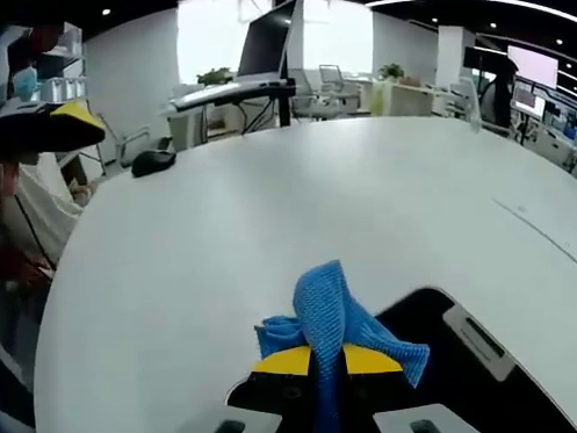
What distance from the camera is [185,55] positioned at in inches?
126.39

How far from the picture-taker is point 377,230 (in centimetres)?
21.6

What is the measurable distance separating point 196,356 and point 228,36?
461.5 centimetres

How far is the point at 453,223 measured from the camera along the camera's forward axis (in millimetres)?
214

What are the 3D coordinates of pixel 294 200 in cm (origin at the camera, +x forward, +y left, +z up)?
(27.2, -0.6, 1.8)

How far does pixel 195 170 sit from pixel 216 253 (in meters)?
0.231

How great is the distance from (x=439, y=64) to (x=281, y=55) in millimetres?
6294

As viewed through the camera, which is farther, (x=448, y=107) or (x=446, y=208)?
(x=448, y=107)

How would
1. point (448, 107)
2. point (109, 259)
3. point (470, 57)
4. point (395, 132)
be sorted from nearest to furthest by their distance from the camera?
1. point (109, 259)
2. point (395, 132)
3. point (470, 57)
4. point (448, 107)

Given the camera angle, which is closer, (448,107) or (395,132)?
(395,132)

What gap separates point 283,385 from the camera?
68 mm

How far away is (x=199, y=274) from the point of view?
0.622 ft

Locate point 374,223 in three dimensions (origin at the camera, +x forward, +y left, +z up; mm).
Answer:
(226, -83, -6)

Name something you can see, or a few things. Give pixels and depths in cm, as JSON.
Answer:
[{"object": "bunched blue woven cleaning cloth", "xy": [330, 314], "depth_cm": 11.1}]

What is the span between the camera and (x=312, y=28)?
368.1 centimetres

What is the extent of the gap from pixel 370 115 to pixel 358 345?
423.7 cm

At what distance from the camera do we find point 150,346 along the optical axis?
134mm

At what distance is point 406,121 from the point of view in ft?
2.054
